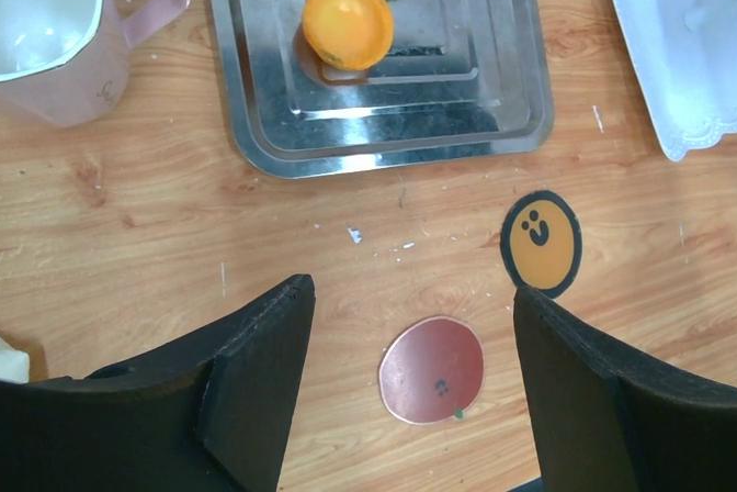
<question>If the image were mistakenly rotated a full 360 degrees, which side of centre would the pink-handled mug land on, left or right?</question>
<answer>left</answer>
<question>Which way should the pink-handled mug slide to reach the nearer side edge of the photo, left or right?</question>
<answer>left</answer>
